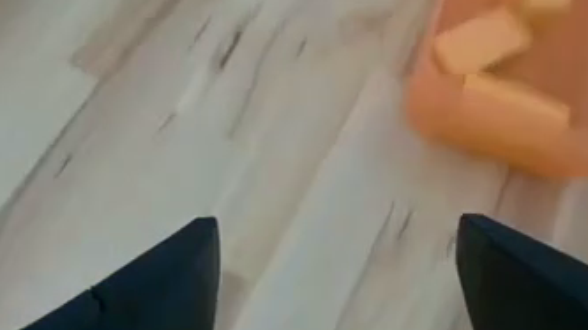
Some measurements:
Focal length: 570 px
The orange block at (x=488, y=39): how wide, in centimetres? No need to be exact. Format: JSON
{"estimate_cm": 3}
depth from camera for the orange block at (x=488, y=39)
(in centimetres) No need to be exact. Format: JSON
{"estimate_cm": 35}
